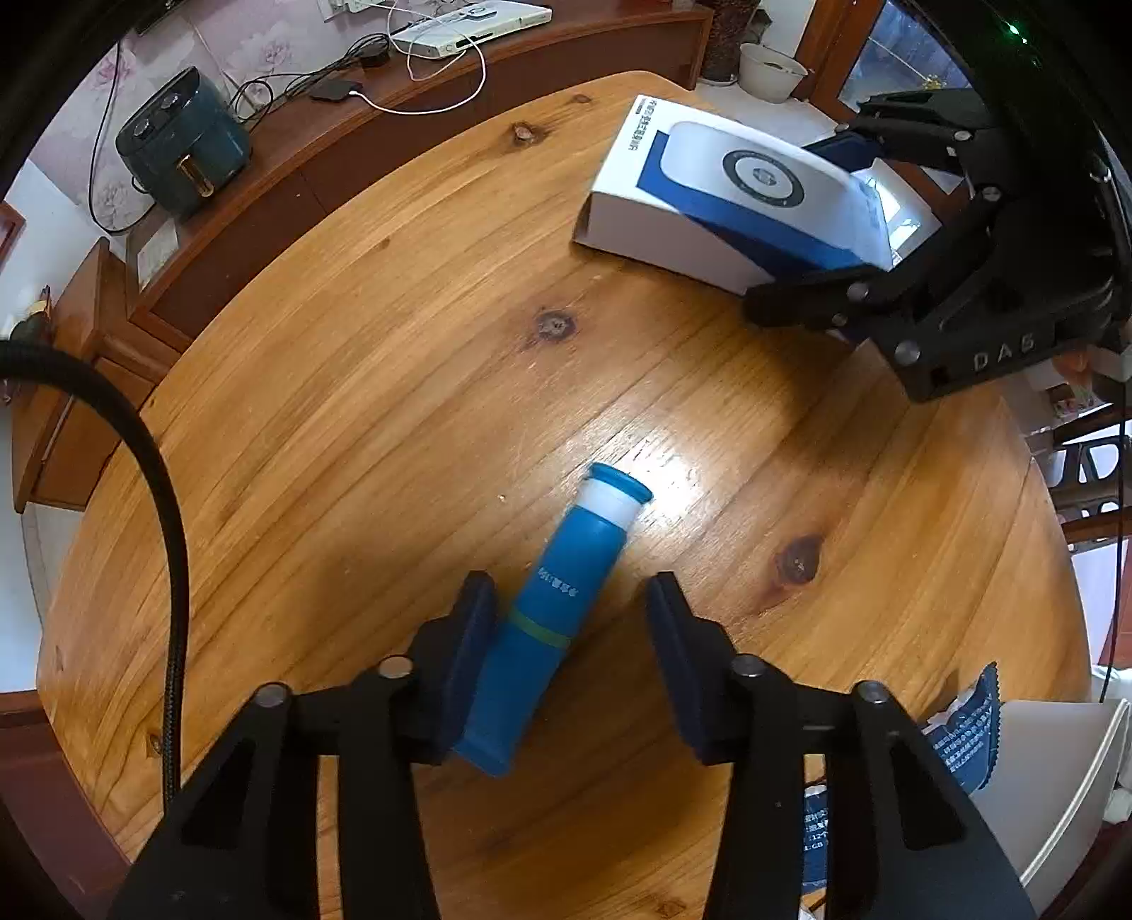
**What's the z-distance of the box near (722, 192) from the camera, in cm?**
11.3 cm.

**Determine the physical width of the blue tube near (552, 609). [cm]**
1.9 cm.

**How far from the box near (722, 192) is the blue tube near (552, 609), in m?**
0.137 m.

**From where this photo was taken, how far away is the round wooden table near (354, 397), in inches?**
4.9 in.

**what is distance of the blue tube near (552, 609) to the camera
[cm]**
10.7 cm.

